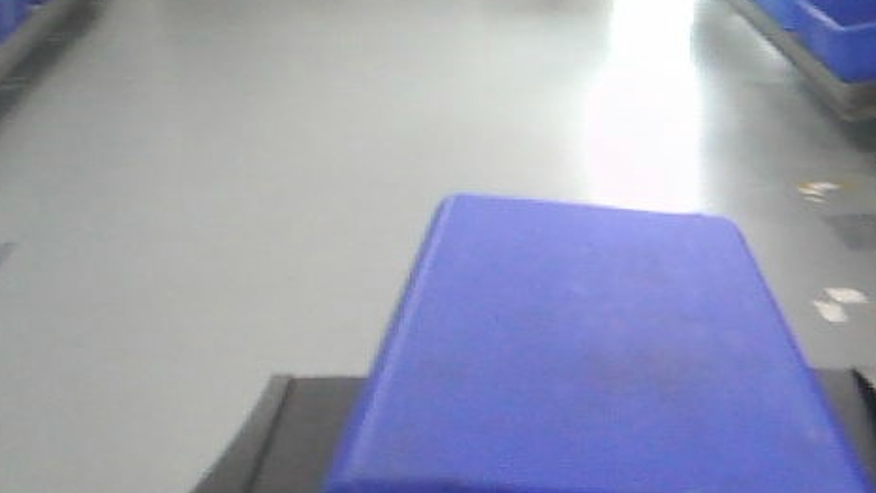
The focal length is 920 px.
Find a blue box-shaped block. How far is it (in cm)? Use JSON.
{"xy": [593, 437], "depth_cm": 7.7}
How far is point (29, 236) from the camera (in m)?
2.08
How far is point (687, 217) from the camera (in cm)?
11.7
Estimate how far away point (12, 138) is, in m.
2.54
